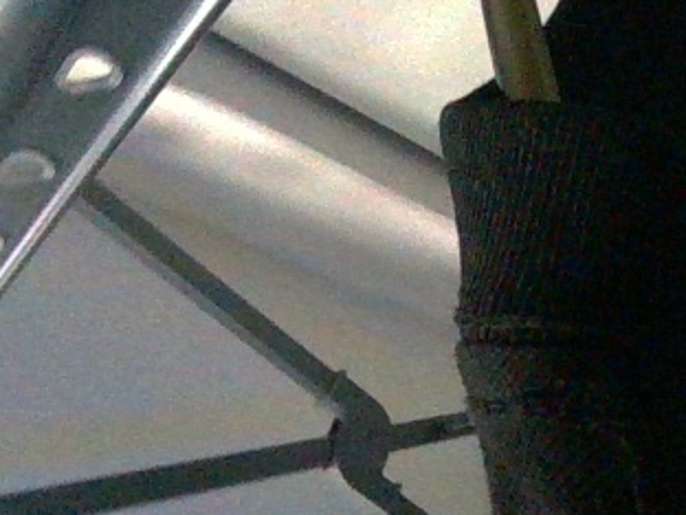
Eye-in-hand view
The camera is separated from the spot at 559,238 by 72 millimeters.
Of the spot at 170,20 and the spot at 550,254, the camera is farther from the spot at 170,20.
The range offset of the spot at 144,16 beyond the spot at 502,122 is 173 millimeters.
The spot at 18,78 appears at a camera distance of 256 millimeters.
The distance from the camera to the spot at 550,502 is 67 millimeters.
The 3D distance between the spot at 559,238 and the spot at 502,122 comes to 11 millimeters.
